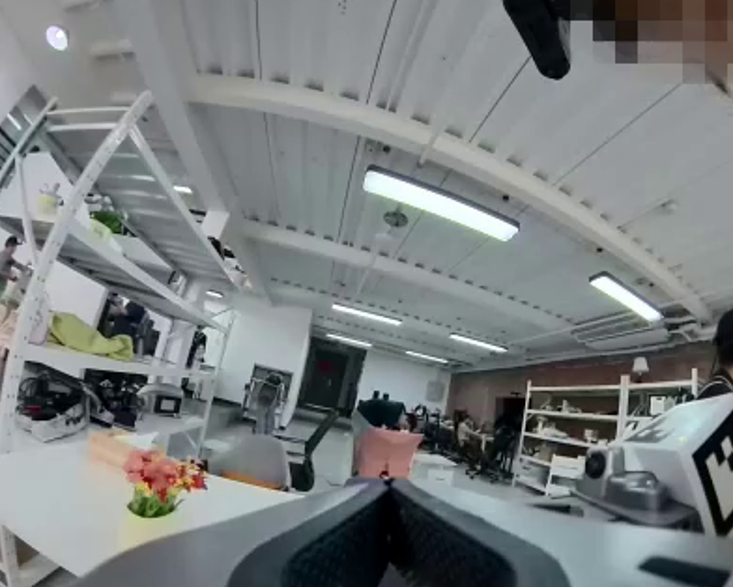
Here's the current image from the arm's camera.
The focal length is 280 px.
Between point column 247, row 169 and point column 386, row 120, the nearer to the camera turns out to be point column 386, row 120.
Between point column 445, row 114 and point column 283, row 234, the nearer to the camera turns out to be point column 445, row 114.
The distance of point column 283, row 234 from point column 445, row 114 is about 8 feet.
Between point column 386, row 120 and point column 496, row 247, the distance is 6 feet.
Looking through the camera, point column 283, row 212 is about 11 feet away.
